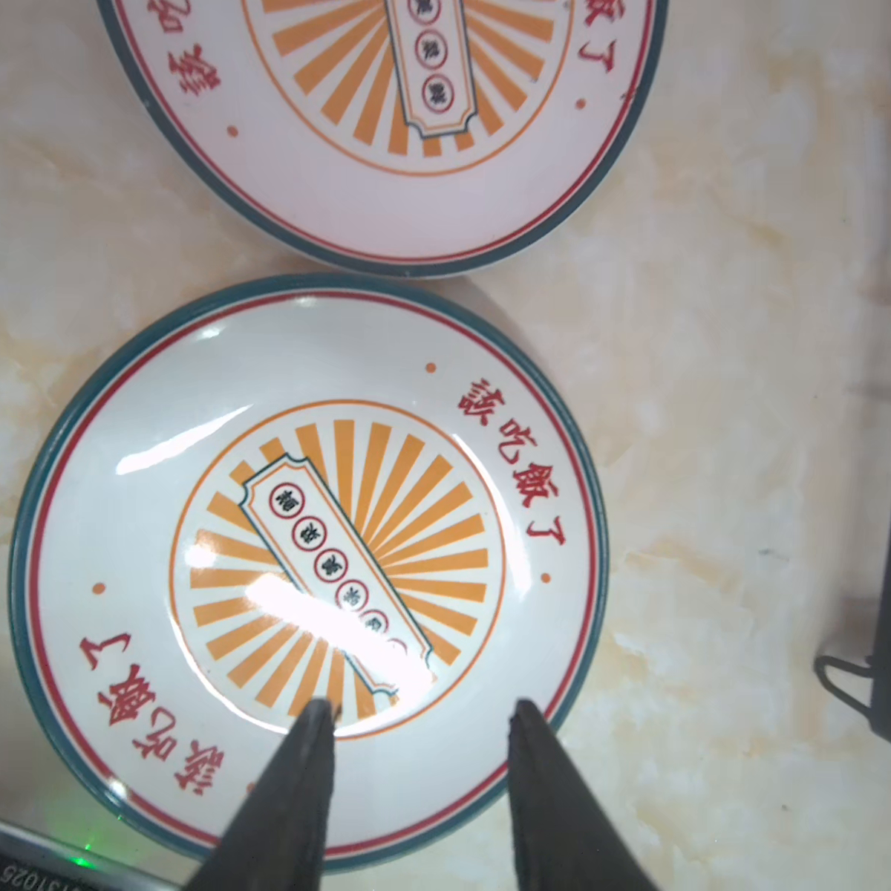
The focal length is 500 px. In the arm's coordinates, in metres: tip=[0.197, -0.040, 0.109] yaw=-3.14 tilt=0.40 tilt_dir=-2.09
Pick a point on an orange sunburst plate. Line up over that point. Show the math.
Orange sunburst plate: at (310, 570)
Where the gripper would land: (365, 551)
Error right in the picture ~ -0.021 m
Error up in the picture ~ -0.006 m
Picture right, in the arm's axes = (cos(yaw), sin(yaw)) = (cos(-3.14), sin(-3.14)) = (-1.000, -0.002)
Picture up, in the arm's axes = (-sin(yaw), cos(yaw)) = (0.002, -1.000)
Move = error right * picture right + error up * picture up = -0.021 * (-1.000, -0.002) + (-0.006) * (0.002, -1.000) = (0.021, 0.006) m
New position = tip + move = (0.197, -0.040) + (0.021, 0.006) = (0.218, -0.034) m
Length of the move = sqrt(0.021**2 + 0.006**2) = 0.022 m
Lined up already (within 0.02 m)? 0.022 >= 0.02, so no
